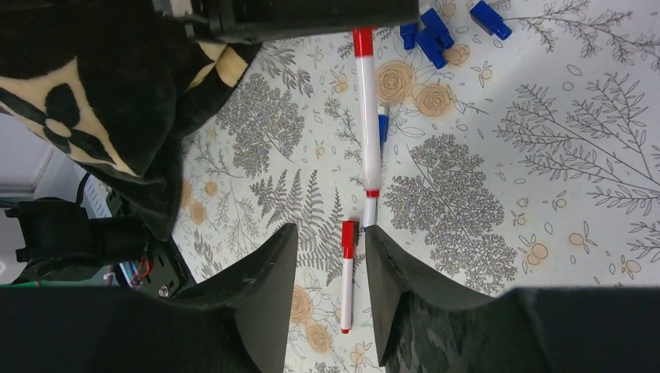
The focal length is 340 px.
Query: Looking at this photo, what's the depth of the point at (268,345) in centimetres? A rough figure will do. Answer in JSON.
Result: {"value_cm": 9}
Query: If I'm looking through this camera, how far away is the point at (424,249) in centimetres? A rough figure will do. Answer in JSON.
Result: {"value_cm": 28}
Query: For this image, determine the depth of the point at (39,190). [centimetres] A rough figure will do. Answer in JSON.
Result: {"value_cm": 65}
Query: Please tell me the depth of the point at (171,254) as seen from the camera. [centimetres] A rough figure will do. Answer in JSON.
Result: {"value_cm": 44}
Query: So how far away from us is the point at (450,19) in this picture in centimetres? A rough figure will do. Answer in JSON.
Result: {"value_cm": 27}
